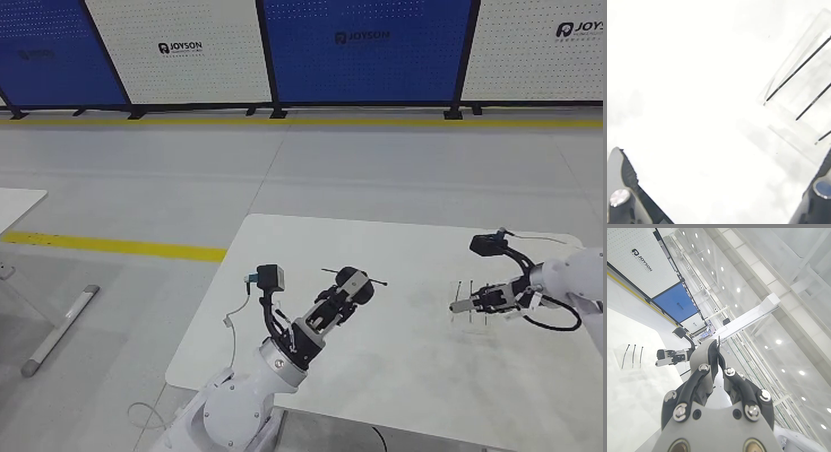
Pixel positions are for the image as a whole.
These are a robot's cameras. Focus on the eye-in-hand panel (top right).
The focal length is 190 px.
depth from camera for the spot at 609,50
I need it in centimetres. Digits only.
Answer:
34.0
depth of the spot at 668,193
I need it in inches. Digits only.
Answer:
11.9
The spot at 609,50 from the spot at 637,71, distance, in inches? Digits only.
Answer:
2.6
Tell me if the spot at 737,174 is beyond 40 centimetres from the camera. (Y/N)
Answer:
N
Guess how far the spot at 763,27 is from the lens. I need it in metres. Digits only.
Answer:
0.214
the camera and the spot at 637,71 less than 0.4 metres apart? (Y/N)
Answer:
Y
